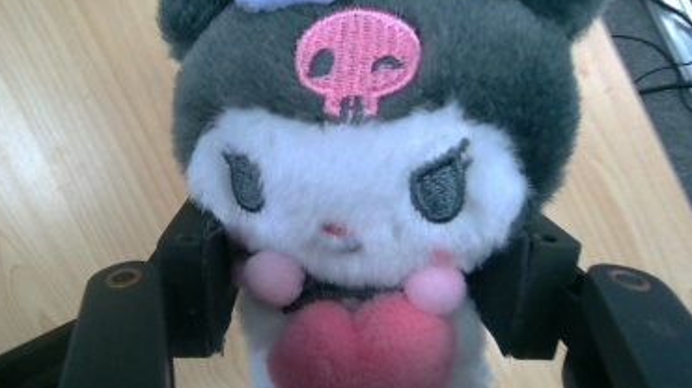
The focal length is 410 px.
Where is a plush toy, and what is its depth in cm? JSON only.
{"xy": [375, 92], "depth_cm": 6.6}
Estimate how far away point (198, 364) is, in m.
0.310
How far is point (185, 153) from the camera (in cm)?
7.9
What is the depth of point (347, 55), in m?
0.066
